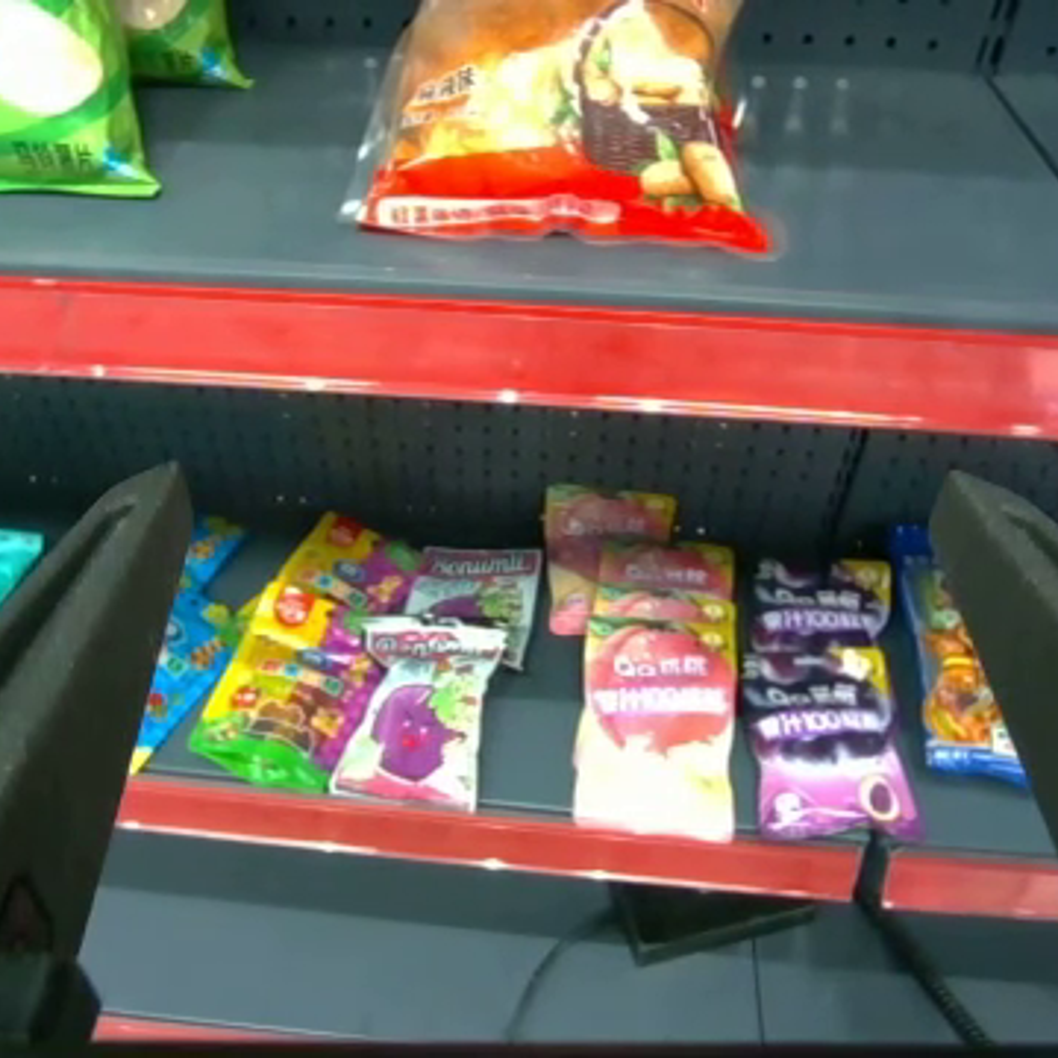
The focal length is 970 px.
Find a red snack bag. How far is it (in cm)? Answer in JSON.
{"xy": [551, 121], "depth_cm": 40.8}
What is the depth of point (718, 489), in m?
0.830
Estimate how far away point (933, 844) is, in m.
0.664
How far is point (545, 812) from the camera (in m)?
0.677
